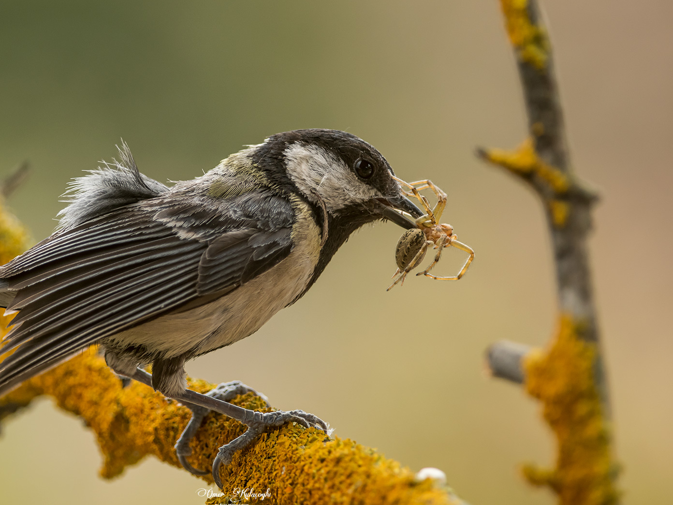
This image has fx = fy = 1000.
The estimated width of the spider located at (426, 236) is 20 mm.
